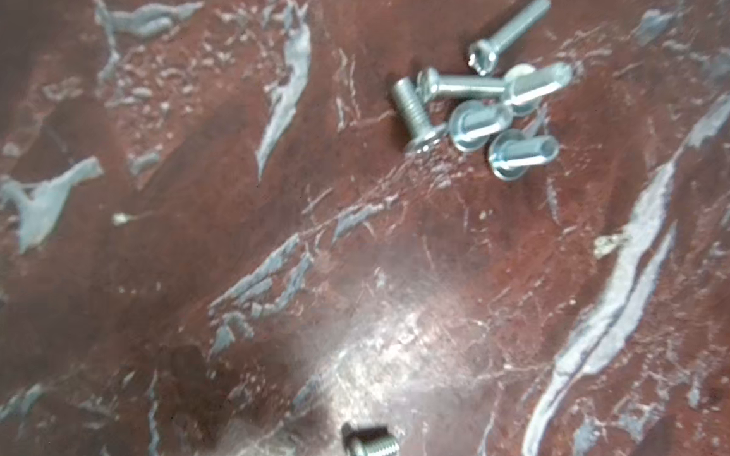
**Is the spot at (505,398) at less than 0.31m from the camera? (Y/N)**
Y

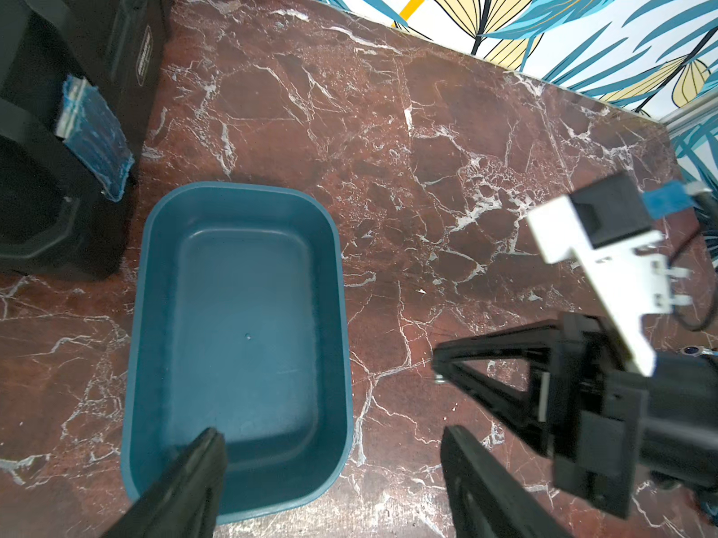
**Is the spot at (396,178) at less than 0.2m from the camera? (Y/N)**
N

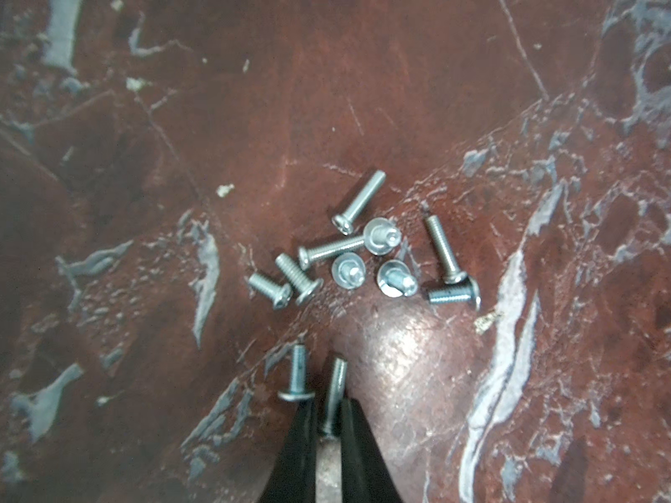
**Is the spot at (360,27) at less than 0.21m from the camera? (Y/N)**
Y

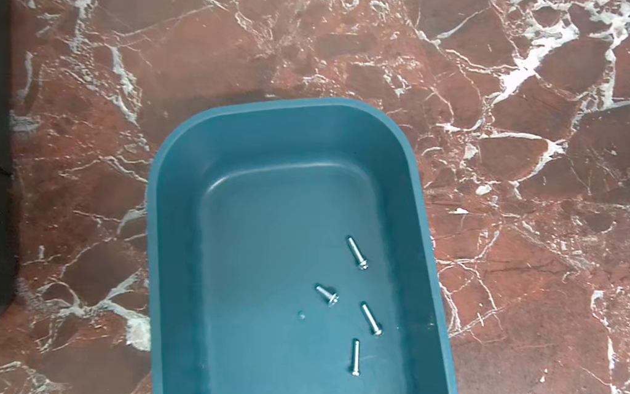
**Is the spot at (145,47) at less than 0.5m from the camera? (Y/N)**
Y

